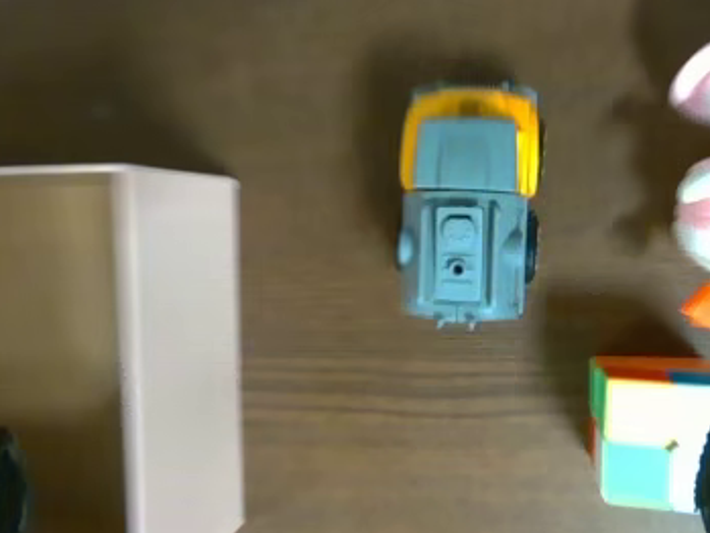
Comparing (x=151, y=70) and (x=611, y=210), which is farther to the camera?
(x=151, y=70)

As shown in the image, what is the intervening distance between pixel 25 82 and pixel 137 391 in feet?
0.740

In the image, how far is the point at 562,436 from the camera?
320mm

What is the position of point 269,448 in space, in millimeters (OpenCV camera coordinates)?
(-45, 96, 355)

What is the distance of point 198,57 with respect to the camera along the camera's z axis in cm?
34.8

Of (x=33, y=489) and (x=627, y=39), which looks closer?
(x=627, y=39)

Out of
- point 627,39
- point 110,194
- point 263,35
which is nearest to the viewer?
point 627,39

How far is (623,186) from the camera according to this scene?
1.001ft

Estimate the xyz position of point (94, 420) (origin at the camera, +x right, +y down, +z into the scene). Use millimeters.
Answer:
(-147, 87, 376)

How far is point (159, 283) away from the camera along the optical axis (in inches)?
10.49

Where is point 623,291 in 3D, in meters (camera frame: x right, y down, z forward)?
(0.125, 0.011, 0.309)

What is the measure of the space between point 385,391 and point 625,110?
0.582 ft

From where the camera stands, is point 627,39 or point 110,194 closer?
point 627,39

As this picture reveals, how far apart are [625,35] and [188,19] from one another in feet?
0.729

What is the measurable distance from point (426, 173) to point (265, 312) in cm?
13.4

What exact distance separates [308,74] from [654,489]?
0.244 metres

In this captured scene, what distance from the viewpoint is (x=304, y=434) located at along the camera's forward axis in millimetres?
350

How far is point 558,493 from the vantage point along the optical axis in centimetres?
32.2

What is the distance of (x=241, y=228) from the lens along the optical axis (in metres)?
0.349

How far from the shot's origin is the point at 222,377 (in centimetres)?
32.9

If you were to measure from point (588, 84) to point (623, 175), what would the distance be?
0.046 meters

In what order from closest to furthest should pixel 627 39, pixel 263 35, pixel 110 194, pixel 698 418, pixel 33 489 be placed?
pixel 698 418, pixel 627 39, pixel 263 35, pixel 110 194, pixel 33 489

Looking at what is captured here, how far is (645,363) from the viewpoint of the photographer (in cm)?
29.7
